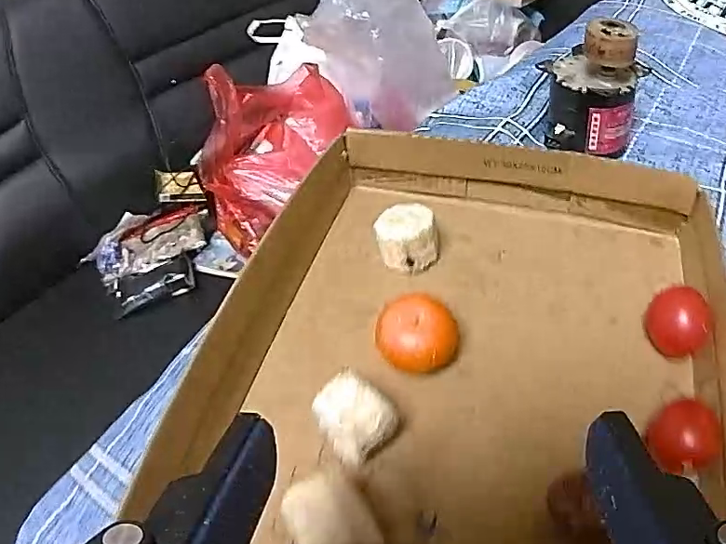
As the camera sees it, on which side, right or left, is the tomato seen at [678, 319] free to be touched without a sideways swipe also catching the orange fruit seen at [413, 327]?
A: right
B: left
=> A
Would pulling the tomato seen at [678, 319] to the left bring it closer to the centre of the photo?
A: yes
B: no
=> A
